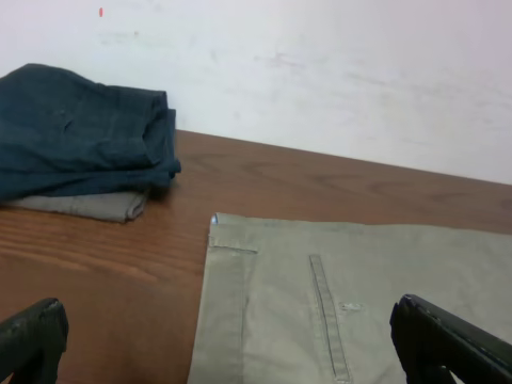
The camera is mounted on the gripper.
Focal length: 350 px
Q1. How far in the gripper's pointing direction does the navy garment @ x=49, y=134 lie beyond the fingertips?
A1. ~0.333 metres

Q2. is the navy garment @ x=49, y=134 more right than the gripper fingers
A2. no

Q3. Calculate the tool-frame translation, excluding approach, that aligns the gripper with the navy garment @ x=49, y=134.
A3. left by 0.219 metres; down by 0.048 metres

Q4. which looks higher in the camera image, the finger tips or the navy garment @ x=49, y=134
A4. the navy garment @ x=49, y=134

